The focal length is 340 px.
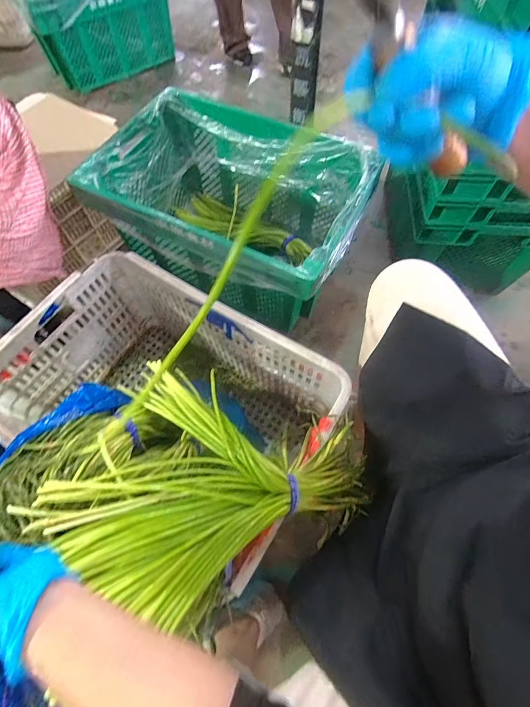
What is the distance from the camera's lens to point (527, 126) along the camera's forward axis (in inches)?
9.47

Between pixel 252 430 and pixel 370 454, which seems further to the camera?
pixel 252 430

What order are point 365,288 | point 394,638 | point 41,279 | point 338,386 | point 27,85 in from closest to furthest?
point 394,638 → point 338,386 → point 41,279 → point 365,288 → point 27,85

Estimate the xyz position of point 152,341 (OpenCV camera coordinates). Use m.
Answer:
(-0.327, -0.034, 0.995)

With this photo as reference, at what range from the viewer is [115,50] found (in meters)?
1.25

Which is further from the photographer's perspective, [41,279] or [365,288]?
[365,288]

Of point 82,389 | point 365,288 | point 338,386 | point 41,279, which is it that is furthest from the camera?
point 365,288

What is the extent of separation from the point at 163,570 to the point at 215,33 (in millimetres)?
1913

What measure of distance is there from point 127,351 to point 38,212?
40.4 cm

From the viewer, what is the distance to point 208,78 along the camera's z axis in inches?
56.91

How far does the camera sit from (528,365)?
0.97 meters

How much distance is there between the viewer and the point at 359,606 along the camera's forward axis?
43.0 cm

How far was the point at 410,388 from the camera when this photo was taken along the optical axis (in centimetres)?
49.9

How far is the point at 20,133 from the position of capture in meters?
0.65

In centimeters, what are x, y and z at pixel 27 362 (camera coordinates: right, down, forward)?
(-47.9, 1.9, 68.9)

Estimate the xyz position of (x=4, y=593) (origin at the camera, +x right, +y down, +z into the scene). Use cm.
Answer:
(-22.5, 20.7, 29.5)

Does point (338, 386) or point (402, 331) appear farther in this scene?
point (338, 386)

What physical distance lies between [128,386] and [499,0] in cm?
106.2

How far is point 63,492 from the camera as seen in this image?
1.384ft

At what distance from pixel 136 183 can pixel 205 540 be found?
79.2 cm

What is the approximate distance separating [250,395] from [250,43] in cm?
170.2

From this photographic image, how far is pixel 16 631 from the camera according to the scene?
0.877 ft

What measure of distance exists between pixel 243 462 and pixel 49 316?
0.50m
